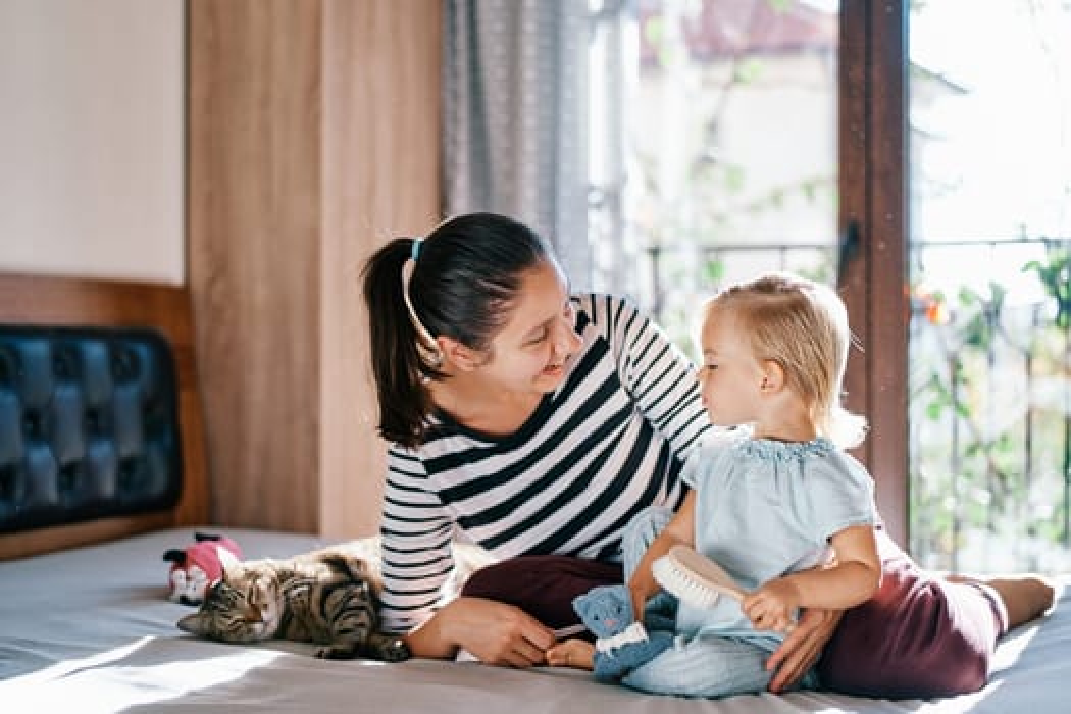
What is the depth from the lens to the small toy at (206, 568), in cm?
233.6
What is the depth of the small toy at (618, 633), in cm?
164.0
